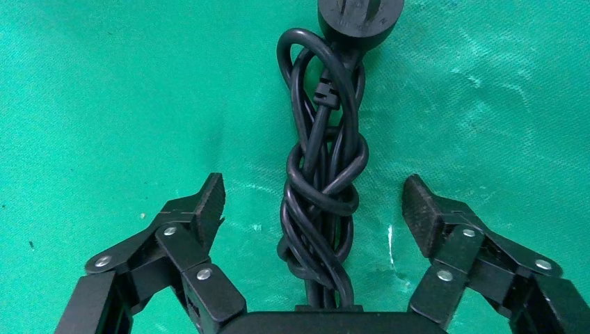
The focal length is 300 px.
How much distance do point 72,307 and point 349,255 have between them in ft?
0.438

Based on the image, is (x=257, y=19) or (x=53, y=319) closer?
(x=257, y=19)

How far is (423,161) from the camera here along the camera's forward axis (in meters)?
0.161

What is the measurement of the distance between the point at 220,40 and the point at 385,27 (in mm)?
95

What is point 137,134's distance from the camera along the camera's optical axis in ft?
0.633

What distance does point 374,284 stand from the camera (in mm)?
176

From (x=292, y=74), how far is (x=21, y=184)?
21.8 centimetres

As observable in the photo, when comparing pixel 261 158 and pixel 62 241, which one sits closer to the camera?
pixel 261 158

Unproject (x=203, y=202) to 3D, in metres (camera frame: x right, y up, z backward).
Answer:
(-0.040, -0.014, -0.132)

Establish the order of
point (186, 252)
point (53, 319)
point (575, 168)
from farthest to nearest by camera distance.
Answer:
point (53, 319)
point (575, 168)
point (186, 252)

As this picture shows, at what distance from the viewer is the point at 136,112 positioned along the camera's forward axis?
0.627 feet

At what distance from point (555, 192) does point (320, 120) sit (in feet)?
0.406

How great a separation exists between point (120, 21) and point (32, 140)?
0.108 meters

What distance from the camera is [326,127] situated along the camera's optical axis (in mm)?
156

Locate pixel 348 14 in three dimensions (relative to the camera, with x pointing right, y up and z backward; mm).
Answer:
(22, 64, -124)

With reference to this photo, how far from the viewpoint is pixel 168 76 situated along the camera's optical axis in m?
0.183

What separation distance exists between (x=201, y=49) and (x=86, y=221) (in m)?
0.146

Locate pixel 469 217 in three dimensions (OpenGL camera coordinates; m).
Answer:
(0.070, -0.019, -0.122)

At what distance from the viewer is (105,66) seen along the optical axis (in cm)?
19.1

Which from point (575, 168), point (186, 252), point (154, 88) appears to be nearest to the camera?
point (186, 252)

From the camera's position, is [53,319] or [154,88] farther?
[53,319]

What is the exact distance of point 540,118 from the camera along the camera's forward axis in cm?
14.7

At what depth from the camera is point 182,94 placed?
183 millimetres
